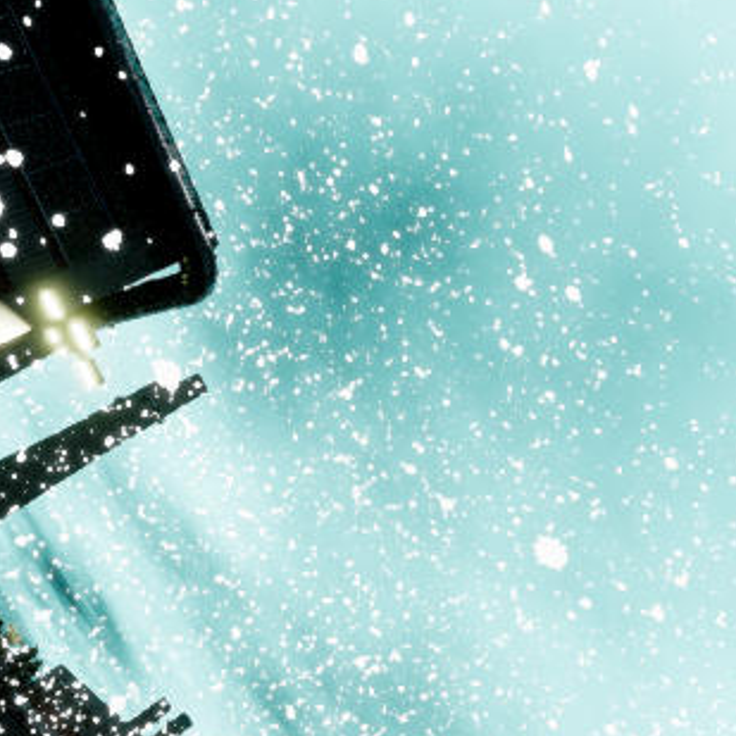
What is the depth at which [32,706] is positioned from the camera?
173ft

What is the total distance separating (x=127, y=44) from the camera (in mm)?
19632

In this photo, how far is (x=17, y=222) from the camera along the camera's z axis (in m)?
17.7

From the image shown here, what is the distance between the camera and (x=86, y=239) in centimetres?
1893

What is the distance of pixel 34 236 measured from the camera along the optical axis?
17964 millimetres

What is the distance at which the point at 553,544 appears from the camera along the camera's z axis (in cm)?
316

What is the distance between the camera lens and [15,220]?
58.1 feet
